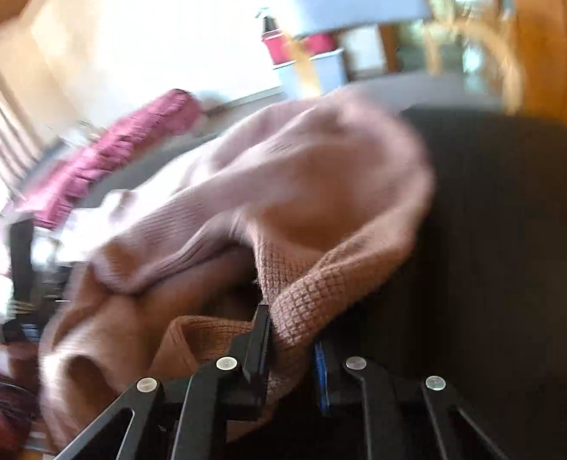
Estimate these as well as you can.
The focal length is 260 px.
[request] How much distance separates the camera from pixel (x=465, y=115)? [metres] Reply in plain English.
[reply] The z-distance from the camera to pixel (x=465, y=115) is 0.275 metres.
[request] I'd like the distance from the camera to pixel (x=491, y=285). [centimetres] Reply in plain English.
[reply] Pixel (x=491, y=285) has a depth from the camera of 13.8 centimetres.
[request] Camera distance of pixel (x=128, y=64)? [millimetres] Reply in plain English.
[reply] In this image, the depth of pixel (x=128, y=64) is roughly 1989 millimetres.
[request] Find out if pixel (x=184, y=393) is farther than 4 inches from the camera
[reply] no
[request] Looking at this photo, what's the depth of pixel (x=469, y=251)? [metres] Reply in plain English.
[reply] Pixel (x=469, y=251) appears at a camera distance of 0.161 metres.
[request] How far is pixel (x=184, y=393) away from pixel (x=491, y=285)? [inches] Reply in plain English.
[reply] A straight line from pixel (x=184, y=393) to pixel (x=491, y=285) would be 7.5 inches long.
